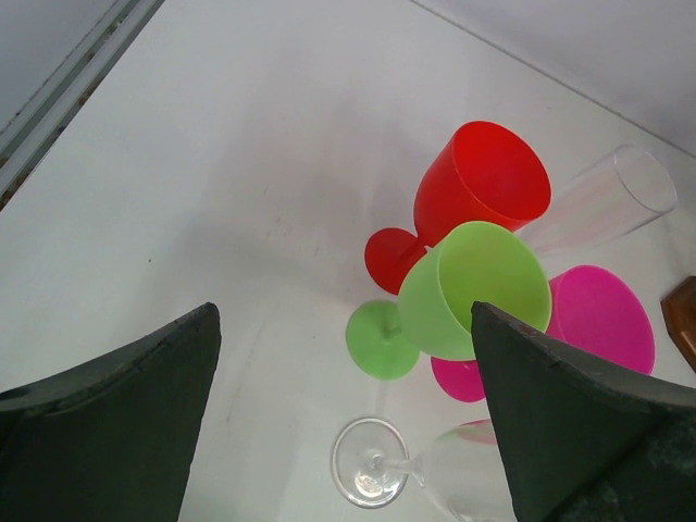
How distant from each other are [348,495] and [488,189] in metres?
0.271

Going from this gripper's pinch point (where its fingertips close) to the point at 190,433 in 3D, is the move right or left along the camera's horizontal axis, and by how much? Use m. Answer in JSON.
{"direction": "left", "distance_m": 0.044}

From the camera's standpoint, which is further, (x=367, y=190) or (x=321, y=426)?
(x=367, y=190)

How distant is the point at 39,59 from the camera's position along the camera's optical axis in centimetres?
39.6

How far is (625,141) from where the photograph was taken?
2.196 feet

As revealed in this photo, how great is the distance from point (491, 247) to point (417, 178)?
0.225 meters

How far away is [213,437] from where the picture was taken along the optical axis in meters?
0.322

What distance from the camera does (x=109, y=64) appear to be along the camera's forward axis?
0.421m

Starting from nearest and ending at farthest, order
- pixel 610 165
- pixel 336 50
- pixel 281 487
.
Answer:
pixel 610 165, pixel 281 487, pixel 336 50

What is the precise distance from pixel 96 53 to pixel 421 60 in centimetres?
39.1

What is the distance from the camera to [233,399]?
337 millimetres

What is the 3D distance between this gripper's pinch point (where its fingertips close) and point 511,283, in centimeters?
17.9

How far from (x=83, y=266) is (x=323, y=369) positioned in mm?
214

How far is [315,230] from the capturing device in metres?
0.421

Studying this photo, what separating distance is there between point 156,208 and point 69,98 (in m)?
0.144

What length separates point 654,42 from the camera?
62.0 centimetres

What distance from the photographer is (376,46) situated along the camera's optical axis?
1.825ft

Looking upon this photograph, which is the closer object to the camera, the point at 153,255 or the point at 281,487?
the point at 281,487

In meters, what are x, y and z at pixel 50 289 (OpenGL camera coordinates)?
(-0.232, -0.022, -0.322)

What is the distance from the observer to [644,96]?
0.694m

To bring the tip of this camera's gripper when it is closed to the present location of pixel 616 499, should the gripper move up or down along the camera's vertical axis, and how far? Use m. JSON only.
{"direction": "down", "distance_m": 0.022}

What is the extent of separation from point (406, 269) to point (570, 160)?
13.58 inches

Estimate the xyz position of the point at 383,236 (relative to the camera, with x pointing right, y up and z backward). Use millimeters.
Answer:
(33, 26, -441)

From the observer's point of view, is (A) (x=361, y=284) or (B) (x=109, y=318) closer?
(B) (x=109, y=318)

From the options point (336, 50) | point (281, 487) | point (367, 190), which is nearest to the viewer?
point (281, 487)

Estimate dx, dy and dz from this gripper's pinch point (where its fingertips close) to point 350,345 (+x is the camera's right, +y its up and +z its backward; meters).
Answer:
(0.002, -0.057, -0.237)

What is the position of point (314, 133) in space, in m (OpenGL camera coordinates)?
(-0.040, 0.142, -0.466)
